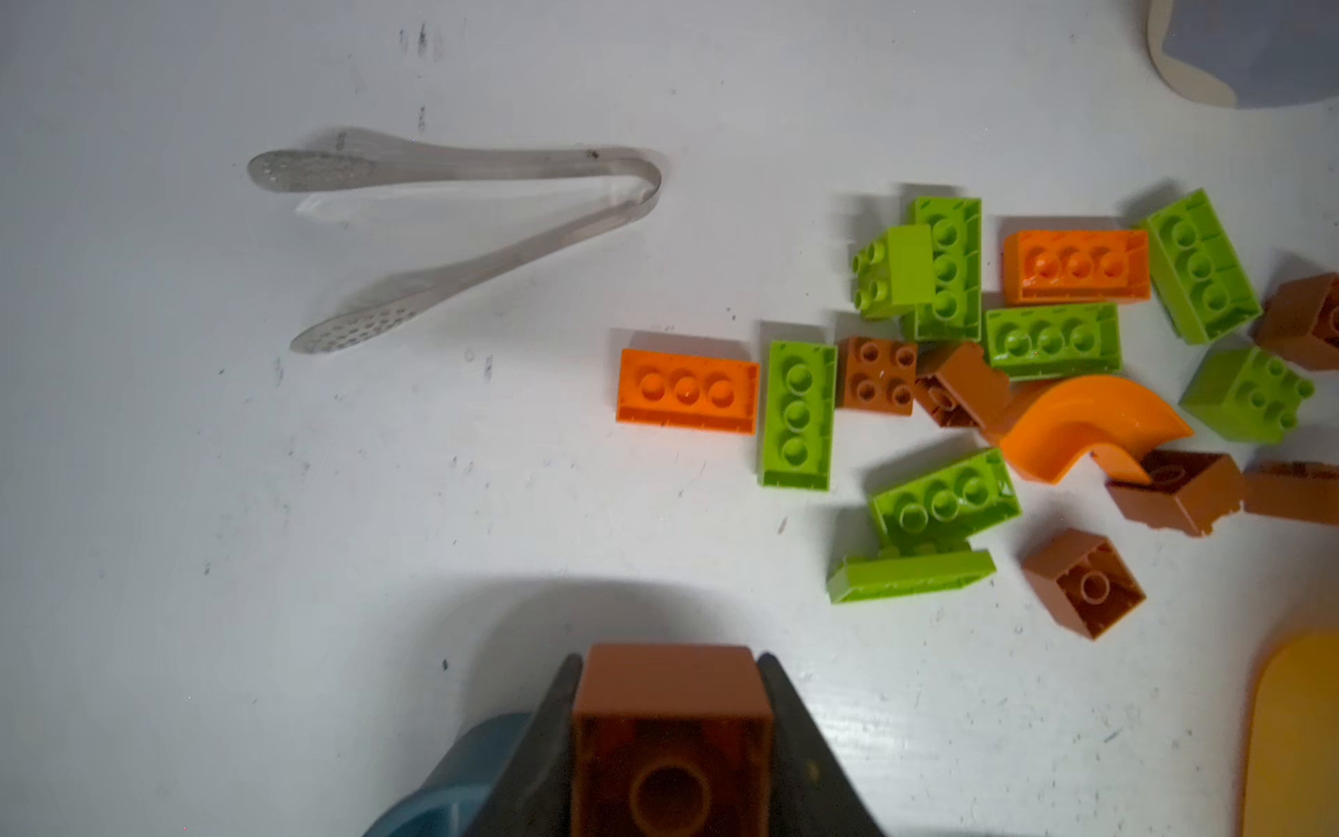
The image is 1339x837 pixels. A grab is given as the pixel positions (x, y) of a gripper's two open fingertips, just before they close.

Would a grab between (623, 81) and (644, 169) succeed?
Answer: No

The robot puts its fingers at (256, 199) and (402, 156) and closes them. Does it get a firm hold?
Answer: Yes

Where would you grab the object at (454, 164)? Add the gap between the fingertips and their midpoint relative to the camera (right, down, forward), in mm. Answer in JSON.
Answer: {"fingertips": [[360, 138], [383, 213]], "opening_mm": 35, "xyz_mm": [-139, -102, 222]}

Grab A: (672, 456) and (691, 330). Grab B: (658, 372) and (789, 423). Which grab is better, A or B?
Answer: A

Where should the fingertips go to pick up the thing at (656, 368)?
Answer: [[682, 453], [693, 334]]

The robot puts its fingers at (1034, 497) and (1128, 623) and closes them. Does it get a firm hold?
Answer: Yes

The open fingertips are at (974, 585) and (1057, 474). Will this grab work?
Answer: No

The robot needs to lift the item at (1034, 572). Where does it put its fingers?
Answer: [[1058, 641], [1062, 510]]

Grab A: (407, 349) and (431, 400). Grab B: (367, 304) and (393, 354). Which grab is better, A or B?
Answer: B

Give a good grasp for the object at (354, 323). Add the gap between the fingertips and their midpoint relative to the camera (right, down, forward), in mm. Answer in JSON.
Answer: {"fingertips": [[370, 294], [404, 358]], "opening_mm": 32, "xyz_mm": [-130, -35, 218]}

